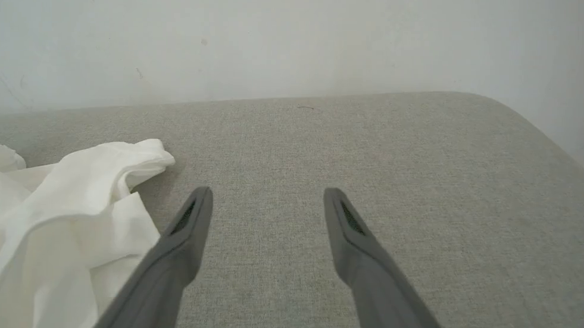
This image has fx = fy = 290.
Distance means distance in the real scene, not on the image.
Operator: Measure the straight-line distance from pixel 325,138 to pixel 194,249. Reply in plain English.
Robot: The direct distance between pixel 325,138 and pixel 194,249 works out to 0.252 m.
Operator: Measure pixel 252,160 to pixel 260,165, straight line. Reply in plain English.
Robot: From pixel 252,160 to pixel 260,165 it is 0.011 m.
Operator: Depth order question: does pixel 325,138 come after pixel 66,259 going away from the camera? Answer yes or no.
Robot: yes
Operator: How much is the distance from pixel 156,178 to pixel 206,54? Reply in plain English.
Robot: Pixel 206,54 lies at a distance from pixel 156,178 of about 0.295 m.
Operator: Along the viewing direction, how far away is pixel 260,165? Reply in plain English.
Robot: The image puts pixel 260,165 at a depth of 0.282 m.
